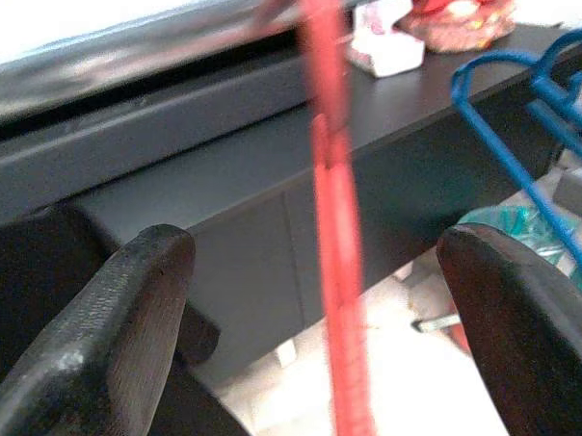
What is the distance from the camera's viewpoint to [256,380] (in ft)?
2.973

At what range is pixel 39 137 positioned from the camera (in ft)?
1.694

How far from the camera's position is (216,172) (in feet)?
1.800

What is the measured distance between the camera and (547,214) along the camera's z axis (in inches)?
9.97

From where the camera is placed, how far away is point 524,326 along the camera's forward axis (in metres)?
0.067

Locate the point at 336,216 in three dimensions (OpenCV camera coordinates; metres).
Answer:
(0.012, -0.001, 0.104)

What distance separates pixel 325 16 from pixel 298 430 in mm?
878

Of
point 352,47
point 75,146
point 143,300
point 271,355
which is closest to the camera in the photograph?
point 143,300

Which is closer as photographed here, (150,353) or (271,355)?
(150,353)

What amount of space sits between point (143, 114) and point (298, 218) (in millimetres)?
259

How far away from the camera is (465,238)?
91 mm

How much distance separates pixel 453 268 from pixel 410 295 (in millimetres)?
1016

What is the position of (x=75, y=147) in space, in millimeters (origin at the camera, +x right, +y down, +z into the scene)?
(-281, -92, 512)

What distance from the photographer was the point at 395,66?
2.464 feet

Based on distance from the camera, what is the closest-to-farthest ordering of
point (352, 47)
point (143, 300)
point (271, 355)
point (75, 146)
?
1. point (143, 300)
2. point (75, 146)
3. point (352, 47)
4. point (271, 355)

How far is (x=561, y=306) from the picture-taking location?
0.206 ft

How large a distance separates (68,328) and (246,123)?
1.971ft

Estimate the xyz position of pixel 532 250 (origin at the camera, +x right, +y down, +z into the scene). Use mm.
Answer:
(49, 7, 79)

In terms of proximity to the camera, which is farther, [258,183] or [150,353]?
[258,183]

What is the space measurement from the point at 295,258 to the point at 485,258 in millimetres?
523

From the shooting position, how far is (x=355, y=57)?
793 millimetres

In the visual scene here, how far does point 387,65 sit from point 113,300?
0.776 m

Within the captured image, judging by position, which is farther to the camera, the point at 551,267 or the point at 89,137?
the point at 89,137
